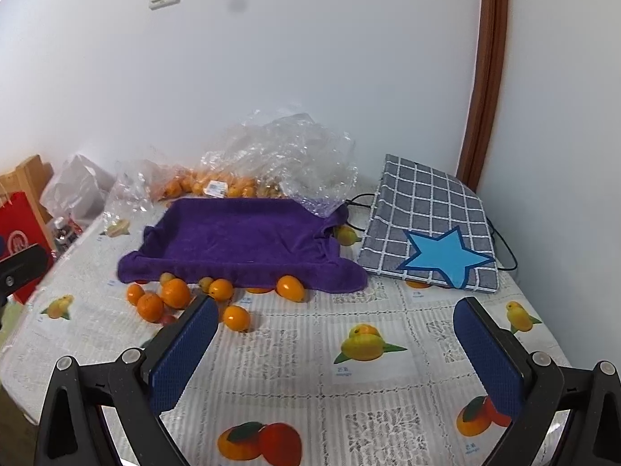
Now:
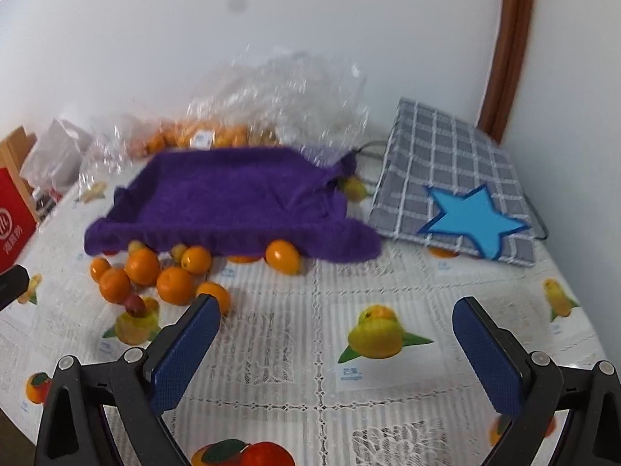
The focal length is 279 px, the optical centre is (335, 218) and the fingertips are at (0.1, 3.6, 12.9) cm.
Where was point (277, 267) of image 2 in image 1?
[286, 296]
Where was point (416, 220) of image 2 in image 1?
[396, 259]
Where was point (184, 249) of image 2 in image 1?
[211, 281]
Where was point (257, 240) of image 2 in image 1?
[269, 275]
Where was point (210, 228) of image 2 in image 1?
[231, 264]
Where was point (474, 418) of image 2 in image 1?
[442, 408]
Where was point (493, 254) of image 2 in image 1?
[460, 283]
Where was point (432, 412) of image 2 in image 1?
[407, 401]
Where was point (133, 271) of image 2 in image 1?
[168, 296]
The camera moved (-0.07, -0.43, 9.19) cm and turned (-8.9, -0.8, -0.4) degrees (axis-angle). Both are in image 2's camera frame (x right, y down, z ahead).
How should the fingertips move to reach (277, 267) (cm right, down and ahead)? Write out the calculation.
Match in image 1: (286, 296)
Lens distortion: too large to triangulate
Depth ≈ 28.8 cm
Right of the camera ≈ -6.1 cm
Down from the camera ≈ 5.2 cm
Offset = (right, down, depth) - fingertips = (-6.1, 5.2, 28.8) - (0.1, 3.6, 12.9) = (-6.2, 1.6, 15.9) cm
If I closed now, would that point be between the fingertips? no
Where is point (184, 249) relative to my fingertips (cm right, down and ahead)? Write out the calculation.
Match in image 1: (211, 281)
Lens distortion: too large to triangulate
Depth ≈ 28.6 cm
Right of the camera ≈ -17.3 cm
Down from the camera ≈ 3.6 cm
Offset = (right, down, depth) - fingertips = (-17.3, 3.6, 28.6) - (0.1, 3.6, 12.9) = (-17.4, 0.0, 15.7) cm
If I closed now, would that point be between the fingertips? no
